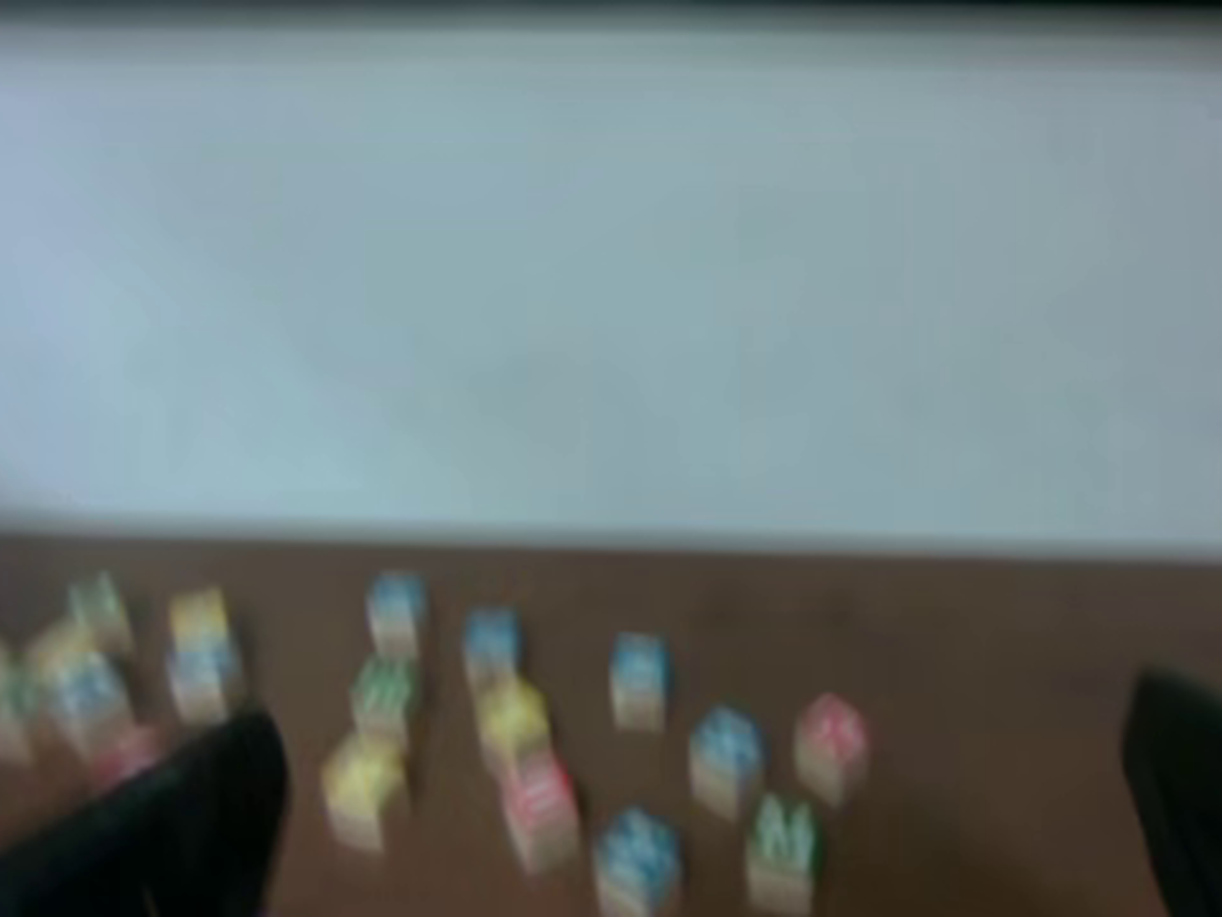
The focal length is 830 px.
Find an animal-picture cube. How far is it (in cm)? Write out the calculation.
Position in the image: (782, 849)
Edge pixels: (750, 850), (818, 861)
Size in the image = sqrt((818 - 750)^2 + (861 - 850)^2) = 69 px
True size ≈ 3.2 cm
Depth = focal length * true size / size in the image = 830 * 3.2 / 69 = 38.5 cm
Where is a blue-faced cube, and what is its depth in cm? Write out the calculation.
Position in the image: (635, 854)
Edge pixels: (596, 862), (678, 862)
Size in the image = 678 - 596 = 82 px
True size ≈ 3.8 cm
Depth = focal length * true size / size in the image = 830 * 3.8 / 82 = 38.5 cm
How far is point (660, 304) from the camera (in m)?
0.58
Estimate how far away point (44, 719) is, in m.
0.48
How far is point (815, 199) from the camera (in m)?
0.55
